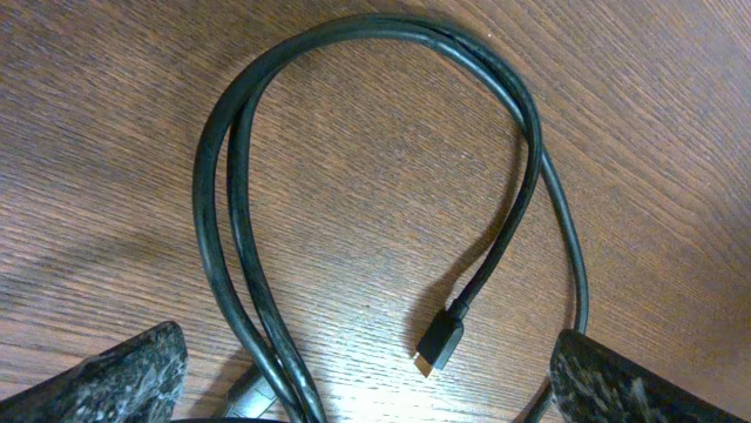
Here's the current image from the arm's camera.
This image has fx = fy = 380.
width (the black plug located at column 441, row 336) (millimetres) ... 14
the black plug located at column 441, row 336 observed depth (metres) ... 0.16
